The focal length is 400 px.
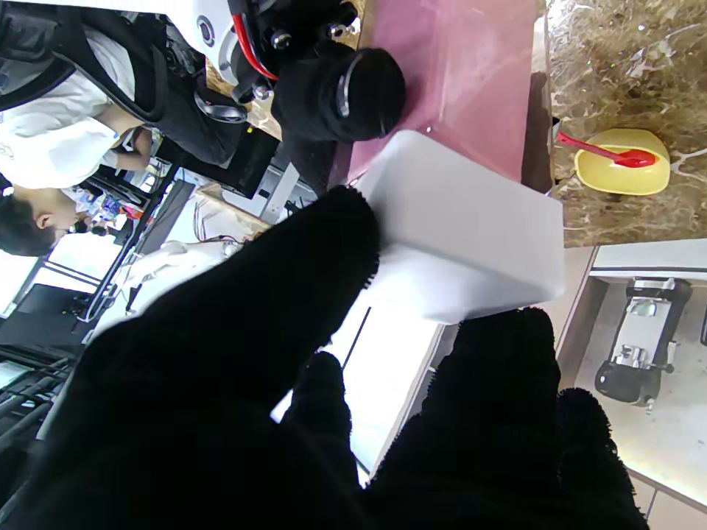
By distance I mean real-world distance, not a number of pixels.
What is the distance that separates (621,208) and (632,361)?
28.3cm

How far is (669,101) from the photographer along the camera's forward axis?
1.132 ft

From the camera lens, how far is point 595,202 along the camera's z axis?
0.56m

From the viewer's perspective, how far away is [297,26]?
0.592ft

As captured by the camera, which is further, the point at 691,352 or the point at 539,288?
the point at 691,352

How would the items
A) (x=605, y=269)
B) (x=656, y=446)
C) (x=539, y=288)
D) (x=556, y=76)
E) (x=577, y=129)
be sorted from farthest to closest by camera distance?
(x=605, y=269) > (x=656, y=446) > (x=577, y=129) > (x=556, y=76) > (x=539, y=288)

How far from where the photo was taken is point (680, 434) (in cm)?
53.2

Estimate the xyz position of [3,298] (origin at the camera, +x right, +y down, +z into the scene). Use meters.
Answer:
(-2.503, 0.244, 3.103)

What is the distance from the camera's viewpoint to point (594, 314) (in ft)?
2.48

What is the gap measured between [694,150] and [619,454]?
477 millimetres

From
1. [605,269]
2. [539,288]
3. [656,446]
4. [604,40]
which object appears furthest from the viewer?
[605,269]

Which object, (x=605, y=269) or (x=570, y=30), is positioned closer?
(x=570, y=30)

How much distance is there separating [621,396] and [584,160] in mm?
441

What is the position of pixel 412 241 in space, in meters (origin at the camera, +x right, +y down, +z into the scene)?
(0.014, -0.005, 0.090)

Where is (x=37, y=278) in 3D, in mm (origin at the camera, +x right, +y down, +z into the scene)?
(-2225, 99, 3042)

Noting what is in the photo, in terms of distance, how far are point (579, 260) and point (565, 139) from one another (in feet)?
1.72

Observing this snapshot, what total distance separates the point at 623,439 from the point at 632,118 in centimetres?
50.4

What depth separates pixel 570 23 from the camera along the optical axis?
31.8 cm

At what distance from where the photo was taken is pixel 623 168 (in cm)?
41.3

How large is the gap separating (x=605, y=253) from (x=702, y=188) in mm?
347

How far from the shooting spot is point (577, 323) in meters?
0.78

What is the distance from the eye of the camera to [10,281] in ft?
10.14

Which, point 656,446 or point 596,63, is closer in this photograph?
point 596,63
